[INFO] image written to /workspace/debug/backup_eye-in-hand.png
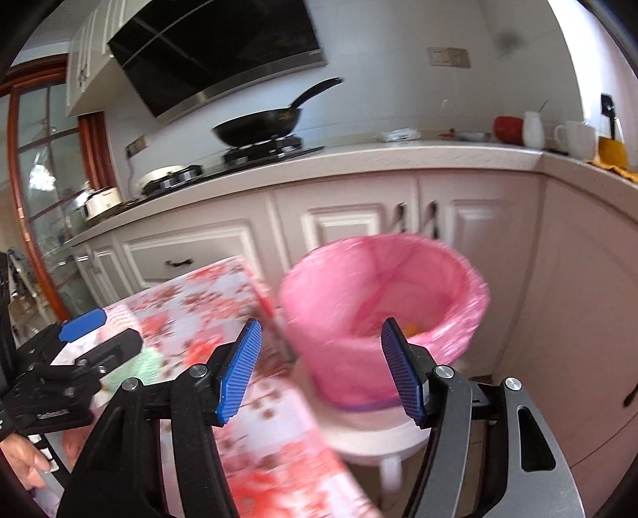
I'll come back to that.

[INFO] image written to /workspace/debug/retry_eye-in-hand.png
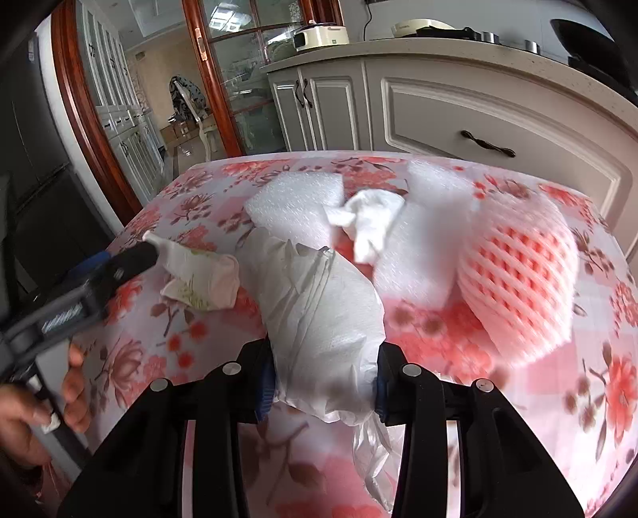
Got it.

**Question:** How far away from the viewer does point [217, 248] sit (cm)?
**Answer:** 24.2

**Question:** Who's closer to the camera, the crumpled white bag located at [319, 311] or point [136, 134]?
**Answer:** crumpled white bag located at [319, 311]

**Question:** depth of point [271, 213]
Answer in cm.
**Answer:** 18.6

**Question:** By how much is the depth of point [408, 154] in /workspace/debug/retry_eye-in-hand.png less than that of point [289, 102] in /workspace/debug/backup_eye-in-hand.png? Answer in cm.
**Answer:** 54.6

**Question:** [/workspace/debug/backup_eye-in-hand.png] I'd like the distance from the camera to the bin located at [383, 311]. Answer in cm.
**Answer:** 42.3

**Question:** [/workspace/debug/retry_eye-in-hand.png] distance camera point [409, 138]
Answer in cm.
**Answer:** 54.8

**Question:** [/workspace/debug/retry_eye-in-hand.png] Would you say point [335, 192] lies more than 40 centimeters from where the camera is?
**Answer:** nope

